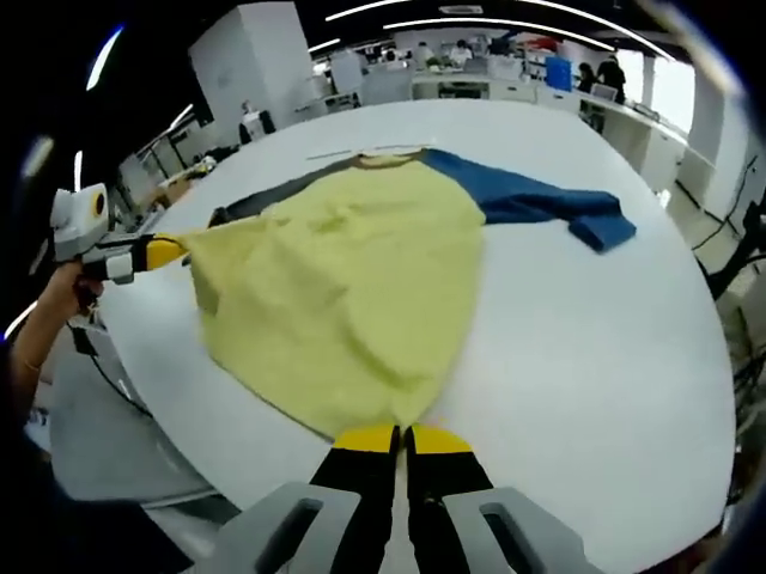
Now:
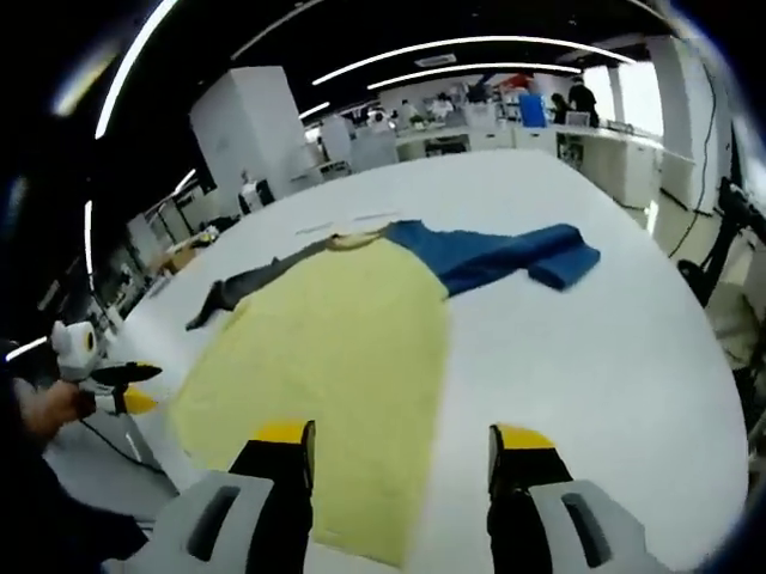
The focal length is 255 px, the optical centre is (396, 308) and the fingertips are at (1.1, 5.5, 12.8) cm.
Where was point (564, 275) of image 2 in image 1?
[603, 238]
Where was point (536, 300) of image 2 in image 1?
[573, 254]
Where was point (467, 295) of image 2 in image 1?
[505, 228]
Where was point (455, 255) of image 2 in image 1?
[497, 187]
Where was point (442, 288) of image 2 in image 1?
[480, 214]
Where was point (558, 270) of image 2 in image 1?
[598, 232]
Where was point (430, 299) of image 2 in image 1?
[469, 221]
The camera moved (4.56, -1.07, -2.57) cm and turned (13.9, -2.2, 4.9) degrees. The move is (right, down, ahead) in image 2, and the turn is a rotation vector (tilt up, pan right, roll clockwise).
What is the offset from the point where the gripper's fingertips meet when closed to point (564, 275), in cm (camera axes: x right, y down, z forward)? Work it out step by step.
In image 1: (603, 238)
Lens distortion: too large to triangulate
Depth ≈ 22.6 cm
Right of the camera ≈ 17.8 cm
Down from the camera ≈ -3.5 cm
From the fingertips = (right, down, depth) - fingertips = (17.8, -3.5, 22.6) - (1.1, 5.5, 12.8) = (16.7, -9.0, 9.8) cm
Between the fingers? no
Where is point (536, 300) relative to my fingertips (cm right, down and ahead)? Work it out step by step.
In image 1: (573, 254)
Lens distortion: too large to triangulate
Depth ≈ 22.3 cm
Right of the camera ≈ 13.8 cm
Down from the camera ≈ -0.7 cm
From the fingertips = (right, down, depth) - fingertips = (13.8, -0.7, 22.3) - (1.1, 5.5, 12.8) = (12.7, -6.2, 9.5) cm
Between the fingers? no
